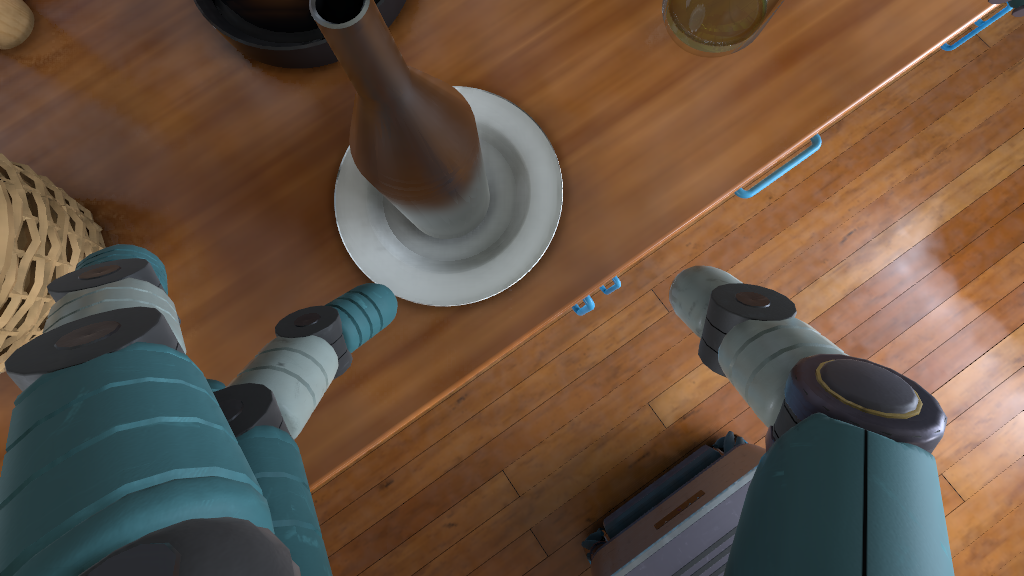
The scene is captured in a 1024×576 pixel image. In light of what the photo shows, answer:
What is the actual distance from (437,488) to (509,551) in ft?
0.89

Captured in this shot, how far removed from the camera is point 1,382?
292 millimetres

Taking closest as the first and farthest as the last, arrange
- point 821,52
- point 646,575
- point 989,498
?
point 821,52 < point 646,575 < point 989,498

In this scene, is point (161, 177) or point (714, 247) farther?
point (714, 247)

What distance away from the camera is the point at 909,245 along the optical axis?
1.19 metres

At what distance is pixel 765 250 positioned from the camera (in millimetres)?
1201

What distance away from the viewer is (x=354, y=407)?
0.28 meters

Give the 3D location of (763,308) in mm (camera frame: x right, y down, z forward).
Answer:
(101, 8, 155)

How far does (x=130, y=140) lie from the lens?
0.32 meters

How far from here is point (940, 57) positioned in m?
1.27

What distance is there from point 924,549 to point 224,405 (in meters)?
0.18

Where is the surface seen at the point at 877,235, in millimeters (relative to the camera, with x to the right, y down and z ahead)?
(1127, -162, 1194)

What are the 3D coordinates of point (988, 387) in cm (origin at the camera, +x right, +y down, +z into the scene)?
(137.5, 28.7, 111.7)

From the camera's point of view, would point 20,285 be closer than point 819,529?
No

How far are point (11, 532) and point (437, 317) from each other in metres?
0.23

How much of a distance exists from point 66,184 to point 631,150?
45.4 centimetres

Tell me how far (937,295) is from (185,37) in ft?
5.83

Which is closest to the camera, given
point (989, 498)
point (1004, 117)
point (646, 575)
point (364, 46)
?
point (364, 46)

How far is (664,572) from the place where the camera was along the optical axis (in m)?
0.83

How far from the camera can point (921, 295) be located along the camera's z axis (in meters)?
1.16

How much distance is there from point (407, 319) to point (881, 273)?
4.906 feet

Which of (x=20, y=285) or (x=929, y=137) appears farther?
(x=929, y=137)

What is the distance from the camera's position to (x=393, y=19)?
0.32 metres
